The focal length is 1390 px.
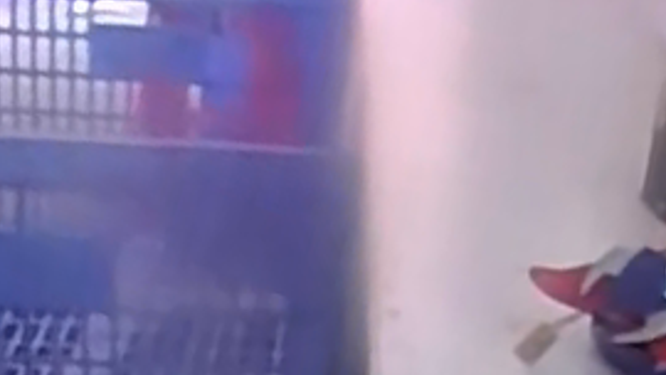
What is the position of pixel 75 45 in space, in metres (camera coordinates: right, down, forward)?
(-0.346, -0.191, 1.918)

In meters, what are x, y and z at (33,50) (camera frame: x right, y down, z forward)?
(-0.408, -0.187, 1.949)

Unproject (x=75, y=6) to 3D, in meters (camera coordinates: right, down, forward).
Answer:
(-0.339, -0.239, 1.878)

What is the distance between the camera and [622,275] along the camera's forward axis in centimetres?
76.3

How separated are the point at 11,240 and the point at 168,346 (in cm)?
18.3

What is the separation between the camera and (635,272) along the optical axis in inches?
30.19

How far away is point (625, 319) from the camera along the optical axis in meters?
0.768

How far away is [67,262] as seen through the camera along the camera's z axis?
4.468ft

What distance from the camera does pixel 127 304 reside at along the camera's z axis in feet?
4.513

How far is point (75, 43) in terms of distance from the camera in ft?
6.279

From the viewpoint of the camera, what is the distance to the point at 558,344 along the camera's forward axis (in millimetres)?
783

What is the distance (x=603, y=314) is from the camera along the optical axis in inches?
30.56

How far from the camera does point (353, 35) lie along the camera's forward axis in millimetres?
2103
